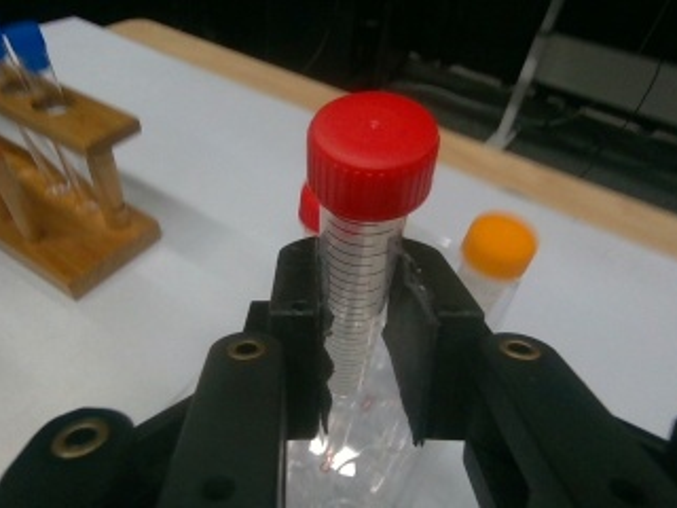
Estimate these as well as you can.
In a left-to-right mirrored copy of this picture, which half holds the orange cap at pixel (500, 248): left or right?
left

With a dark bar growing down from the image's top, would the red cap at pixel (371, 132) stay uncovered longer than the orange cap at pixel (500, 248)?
no

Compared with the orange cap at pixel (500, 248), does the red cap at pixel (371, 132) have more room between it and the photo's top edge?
no

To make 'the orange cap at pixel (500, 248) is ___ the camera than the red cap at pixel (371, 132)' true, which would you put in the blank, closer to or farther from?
farther from

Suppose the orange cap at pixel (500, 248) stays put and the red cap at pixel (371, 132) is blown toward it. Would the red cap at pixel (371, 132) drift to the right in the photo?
yes

